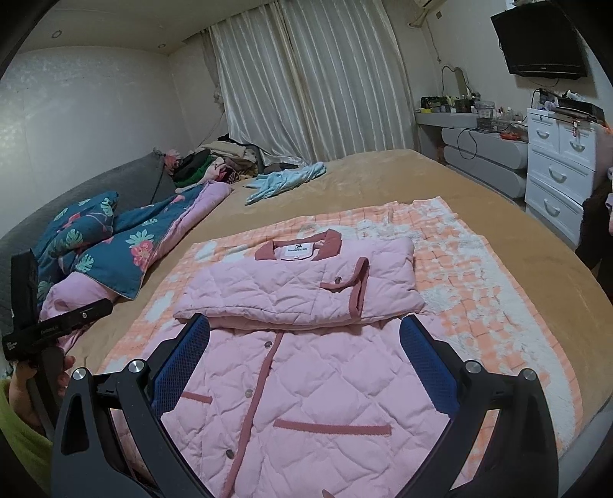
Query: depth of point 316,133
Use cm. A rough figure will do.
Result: 256
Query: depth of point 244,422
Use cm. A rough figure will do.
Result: 24
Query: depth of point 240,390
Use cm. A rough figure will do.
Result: 29
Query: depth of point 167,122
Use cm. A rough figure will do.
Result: 226
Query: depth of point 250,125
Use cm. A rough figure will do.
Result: 253
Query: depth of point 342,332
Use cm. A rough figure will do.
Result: 36
